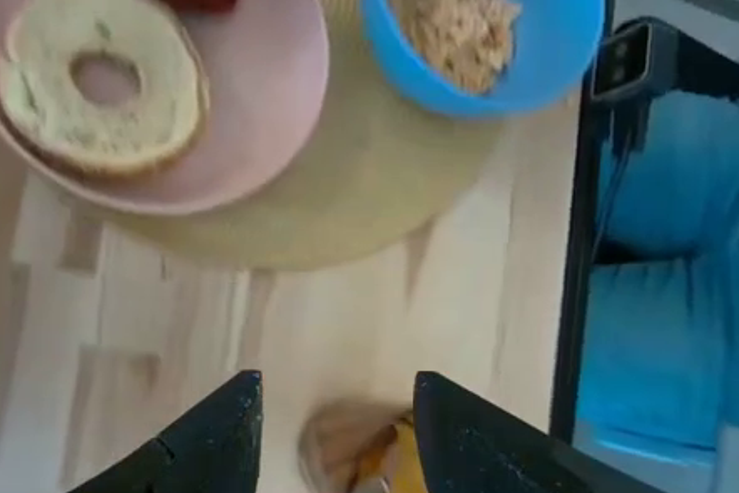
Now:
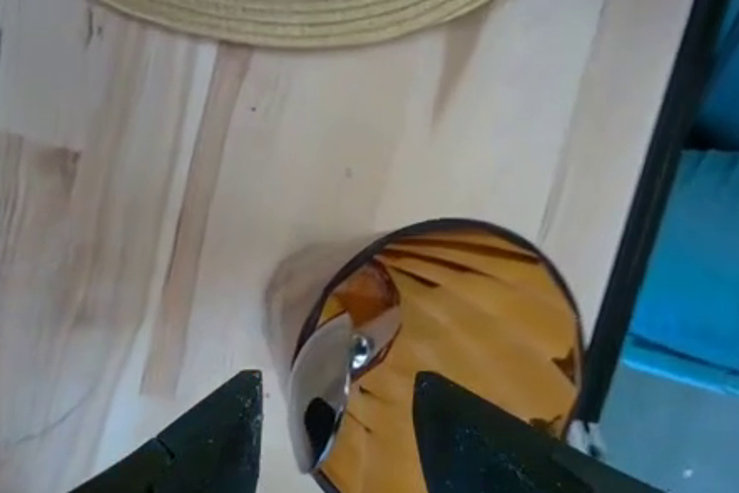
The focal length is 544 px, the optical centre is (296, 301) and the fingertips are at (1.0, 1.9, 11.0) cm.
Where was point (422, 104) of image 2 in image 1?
[396, 294]
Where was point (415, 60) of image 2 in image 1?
[388, 265]
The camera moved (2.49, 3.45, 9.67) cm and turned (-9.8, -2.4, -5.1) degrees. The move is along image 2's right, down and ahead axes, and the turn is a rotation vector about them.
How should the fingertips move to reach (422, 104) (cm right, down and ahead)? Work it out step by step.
In image 1: (396, 294)
Lens distortion: small
With the camera's turn undone = (396, 294) rotated by (9.8, 2.4, 5.1) degrees = (426, 210)
Shift in y = 210 - 104 = 106 px
Pixels from centre = 210 - 301 = -91 px
Depth = (focal length * move down - pixels from centre * move ahead) / shift = (544 * 3.45 - (-91) * 9.67) / 106 = (1876.8 - (-879.97)) / 106 = 2756.77 / 106 = 26.0 cm
Right of the camera = (x - centre x) * depth / focal length = (422 - 296) * 26.0 / 544 = 6.0 cm
Down from the camera = (y - centre y) * depth / focal length = (104 - 301) * 26.0 / 544 = -9.4 cm
Offset = (right, down, depth) - fingertips = (6.0, -9.4, 26.0) - (1.0, 1.9, 11.0) = (5.0, -11.3, 15.0) cm
Between the fingers? no
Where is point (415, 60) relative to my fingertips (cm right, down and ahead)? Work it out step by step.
In image 1: (388, 265)
Lens distortion: small
With the camera's turn undone = (388, 265) rotated by (9.8, 2.4, 5.1) degrees = (421, 179)
Shift in y = 179 - 60 = 119 px
Pixels from centre = 179 - 301 = -122 px
Depth = (focal length * move down - pixels from centre * move ahead) / shift = (544 * 3.45 - (-122) * 9.67) / 119 = (1876.8 - (-1179.74)) / 119 = 3056.54 / 119 = 25.7 cm
Right of the camera = (x - centre x) * depth / focal length = (415 - 296) * 25.7 / 544 = 5.6 cm
Down from the camera = (y - centre y) * depth / focal length = (60 - 301) * 25.7 / 544 = -11.4 cm
Offset = (right, down, depth) - fingertips = (5.6, -11.4, 25.7) - (1.0, 1.9, 11.0) = (4.6, -13.3, 14.7) cm
Between the fingers? no
